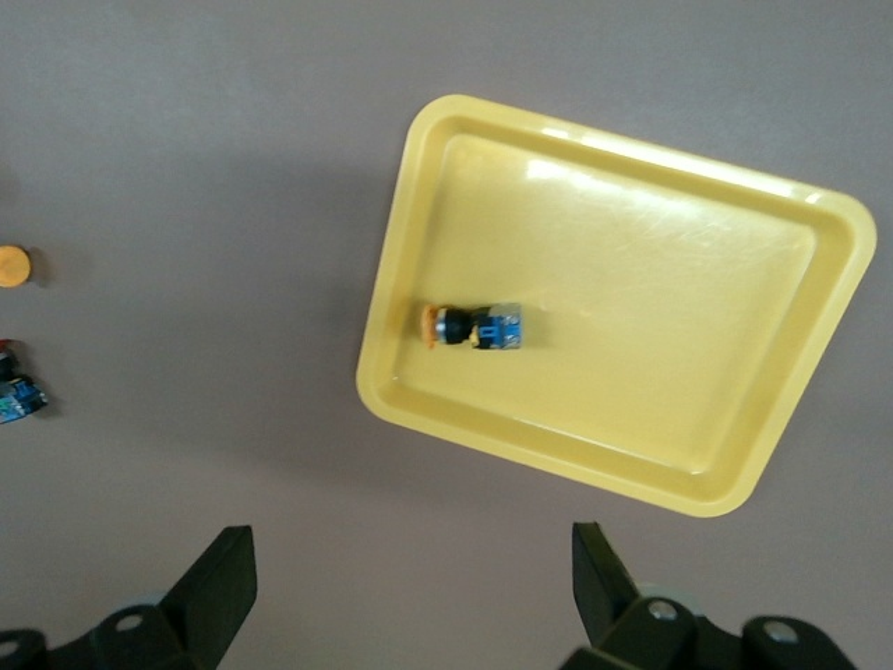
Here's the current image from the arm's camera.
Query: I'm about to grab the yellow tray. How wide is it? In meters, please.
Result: 0.333 m
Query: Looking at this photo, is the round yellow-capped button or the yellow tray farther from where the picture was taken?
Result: the round yellow-capped button
